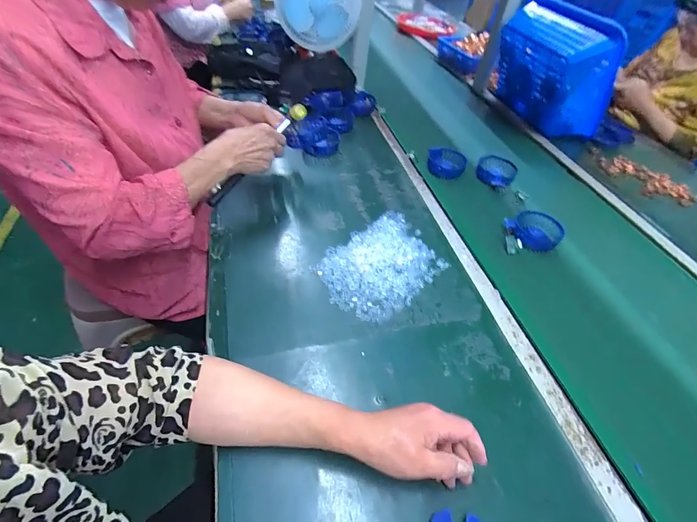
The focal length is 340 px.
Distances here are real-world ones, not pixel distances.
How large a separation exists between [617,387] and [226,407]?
0.599 meters

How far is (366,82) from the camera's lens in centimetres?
103.0

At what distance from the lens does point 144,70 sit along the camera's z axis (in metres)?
0.522

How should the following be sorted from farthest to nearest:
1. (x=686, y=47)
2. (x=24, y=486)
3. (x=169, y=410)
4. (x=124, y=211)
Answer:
(x=686, y=47) > (x=124, y=211) > (x=169, y=410) > (x=24, y=486)

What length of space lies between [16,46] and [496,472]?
692 millimetres

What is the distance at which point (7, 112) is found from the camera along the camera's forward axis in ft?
1.219

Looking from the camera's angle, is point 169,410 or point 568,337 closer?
point 169,410

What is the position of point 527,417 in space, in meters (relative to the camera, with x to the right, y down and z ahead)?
(0.217, 0.189, 0.417)

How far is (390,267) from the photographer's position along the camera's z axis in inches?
22.03

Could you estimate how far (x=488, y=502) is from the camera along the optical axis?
37.0 cm

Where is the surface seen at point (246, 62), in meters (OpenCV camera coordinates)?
(-0.296, -0.576, 1.000)

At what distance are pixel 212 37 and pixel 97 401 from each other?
1270 mm

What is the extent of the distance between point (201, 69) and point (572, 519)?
1.555 meters

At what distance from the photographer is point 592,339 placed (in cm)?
60.7

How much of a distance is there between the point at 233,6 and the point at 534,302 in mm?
1418

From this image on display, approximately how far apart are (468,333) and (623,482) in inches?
9.00

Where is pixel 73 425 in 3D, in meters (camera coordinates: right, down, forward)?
(-0.206, 0.124, 0.259)

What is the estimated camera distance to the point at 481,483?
381 millimetres

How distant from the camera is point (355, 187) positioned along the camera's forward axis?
0.716 meters

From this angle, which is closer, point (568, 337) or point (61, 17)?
point (61, 17)

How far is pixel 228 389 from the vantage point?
0.369m

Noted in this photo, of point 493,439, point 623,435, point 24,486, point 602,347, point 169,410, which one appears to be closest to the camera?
point 24,486

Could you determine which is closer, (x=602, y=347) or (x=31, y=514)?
(x=31, y=514)
